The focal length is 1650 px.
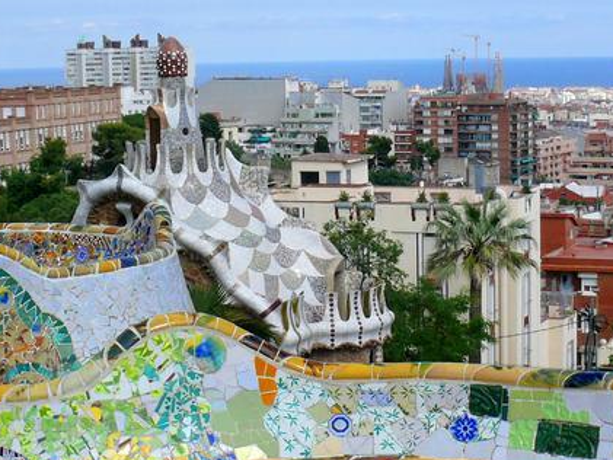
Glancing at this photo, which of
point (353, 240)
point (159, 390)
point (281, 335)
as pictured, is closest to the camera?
point (159, 390)

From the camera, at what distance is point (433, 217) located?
3205 cm

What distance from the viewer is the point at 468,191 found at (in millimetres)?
38318

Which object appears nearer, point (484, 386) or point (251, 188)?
point (484, 386)

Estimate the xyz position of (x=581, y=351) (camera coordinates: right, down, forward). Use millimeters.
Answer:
(6468, 2857, 38503)

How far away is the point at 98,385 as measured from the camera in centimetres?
787

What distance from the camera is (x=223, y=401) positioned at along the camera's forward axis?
822 centimetres

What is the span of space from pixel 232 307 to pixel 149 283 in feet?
31.0

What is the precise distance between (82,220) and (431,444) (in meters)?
15.1

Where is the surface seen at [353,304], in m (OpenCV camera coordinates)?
(0.62, 0.99, 21.79)

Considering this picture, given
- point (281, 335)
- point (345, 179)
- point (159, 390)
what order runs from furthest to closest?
point (345, 179) > point (281, 335) > point (159, 390)

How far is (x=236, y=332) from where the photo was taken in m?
8.33

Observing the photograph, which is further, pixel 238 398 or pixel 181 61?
pixel 181 61

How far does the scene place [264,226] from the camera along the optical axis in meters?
22.3

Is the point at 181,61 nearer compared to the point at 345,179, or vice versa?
the point at 181,61

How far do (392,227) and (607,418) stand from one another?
24.3 metres

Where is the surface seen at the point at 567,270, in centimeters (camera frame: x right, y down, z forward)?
(807, 124, 5082)

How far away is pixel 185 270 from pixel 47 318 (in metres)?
10.5

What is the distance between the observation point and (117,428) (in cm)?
784

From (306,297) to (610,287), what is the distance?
3037 cm

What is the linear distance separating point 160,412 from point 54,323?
3.01 m

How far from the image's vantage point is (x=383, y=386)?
8476 mm

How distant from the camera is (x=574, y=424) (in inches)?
325
